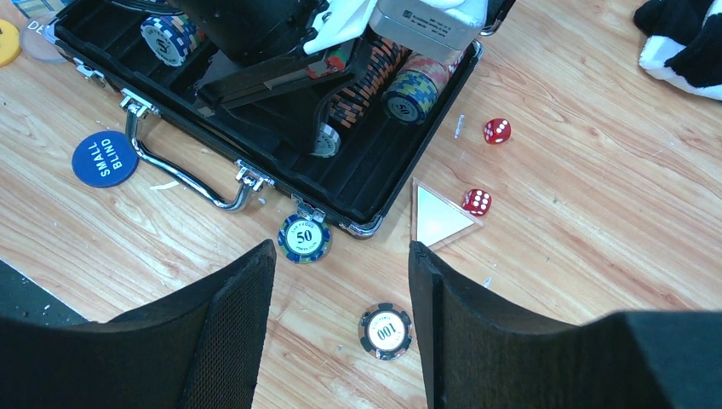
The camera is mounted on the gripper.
(1) Now find how far pixel x=599, y=279 is from pixel x=277, y=21. I need it in millimetres.
Solution: About 316 millimetres apart.
(2) Now find how far pixel x=618, y=241 is from pixel x=384, y=141. I need it in millimetres.
Solution: About 225 millimetres apart.
(3) Now find how far pixel x=56, y=135 is from pixel x=135, y=259. I need it in millimetres.
Solution: About 123 millimetres apart.
(4) So how far away from us is pixel x=599, y=279 in this picture, in millimetres?
Solution: It's roughly 308 millimetres from the lens.
(5) Is pixel x=384, y=141 nearer the camera than pixel x=277, y=21, or is it the reverse?
Solution: That's pixel x=277, y=21.
